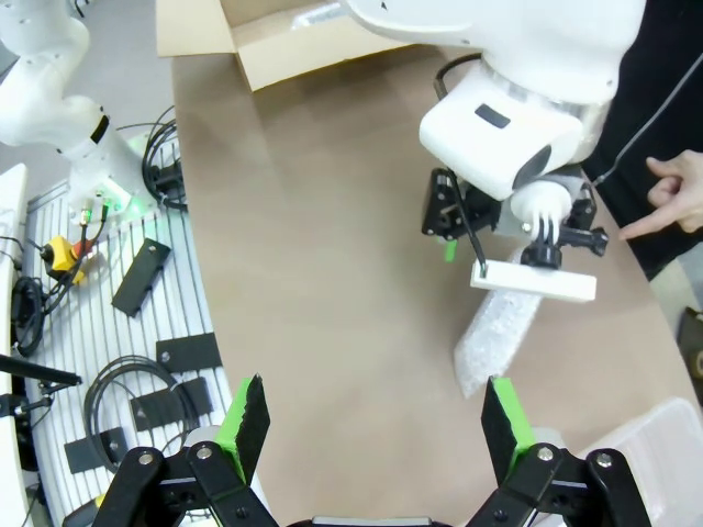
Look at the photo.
Q: Measure the surface at (644, 329) to the surface at (42, 322), straight line. [millimetres]
A: 1040
Q: Has the surface at (42, 322) got more than 1000 millimeters of space between it and the camera?
A: no
Q: How far is the surface at (325, 88) from the surface at (312, 415) (millimetres)?
A: 523
Q: Which is the far one, the surface at (231, 245) or the surface at (312, 415)?
A: surface at (231, 245)
Q: camera to the surface at (644, 191) distance pls
[millimetres]
A: 505
Q: Say whether the surface at (696, 265) sits closer to the lens than the surface at (644, 329) does.
A: no
Q: how about the surface at (325, 88), is it farther than 1000 millimeters from the camera
A: no
